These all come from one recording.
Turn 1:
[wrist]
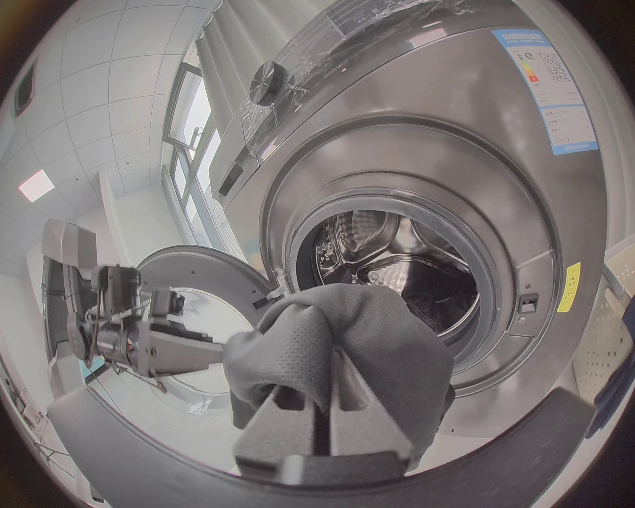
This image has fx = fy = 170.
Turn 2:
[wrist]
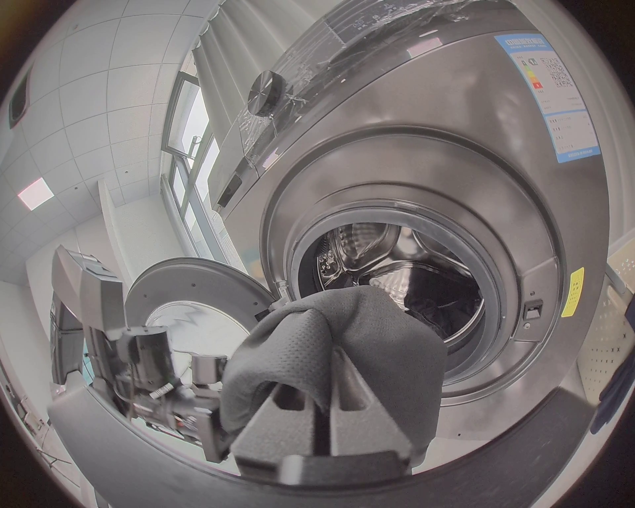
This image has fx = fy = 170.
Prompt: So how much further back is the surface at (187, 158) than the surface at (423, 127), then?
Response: 192.7 centimetres

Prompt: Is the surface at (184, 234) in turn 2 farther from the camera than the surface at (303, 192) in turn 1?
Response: yep

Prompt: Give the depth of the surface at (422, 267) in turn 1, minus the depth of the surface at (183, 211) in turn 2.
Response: -221.8 centimetres

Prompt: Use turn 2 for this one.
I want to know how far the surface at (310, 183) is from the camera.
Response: 20.1 centimetres

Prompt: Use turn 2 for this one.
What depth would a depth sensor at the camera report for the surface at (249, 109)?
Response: 17.0 centimetres

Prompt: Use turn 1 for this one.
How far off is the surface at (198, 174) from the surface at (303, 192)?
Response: 276.8 centimetres

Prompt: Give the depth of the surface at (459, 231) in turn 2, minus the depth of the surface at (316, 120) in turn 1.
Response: -3.1 centimetres

